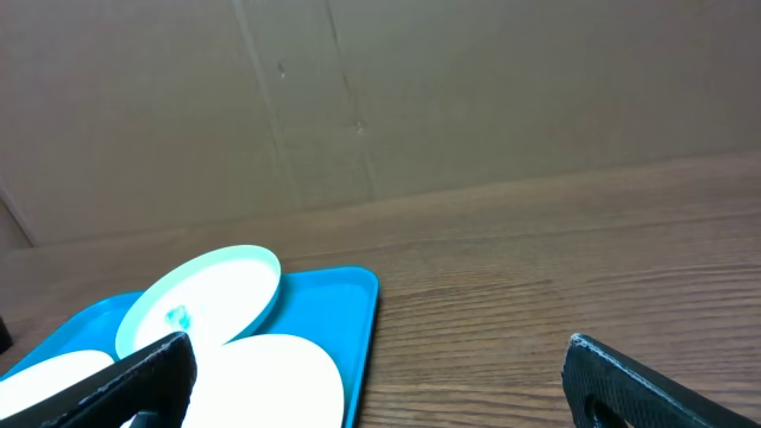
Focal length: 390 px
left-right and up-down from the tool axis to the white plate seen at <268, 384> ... 3.8 inches left; 8.1 inches down
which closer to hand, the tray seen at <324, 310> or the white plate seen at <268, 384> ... The white plate
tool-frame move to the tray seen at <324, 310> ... 2.3 inches left; 7.8 inches down; 10.3 inches forward
